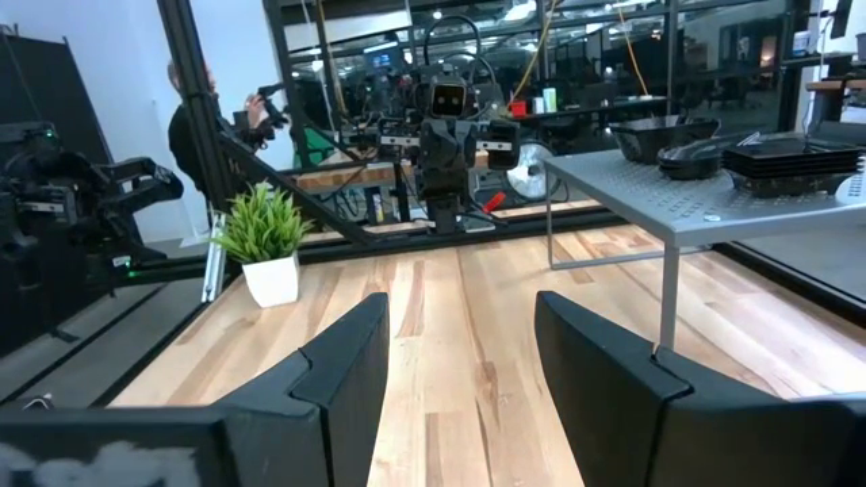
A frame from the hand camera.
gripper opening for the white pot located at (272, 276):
2.6 inches.
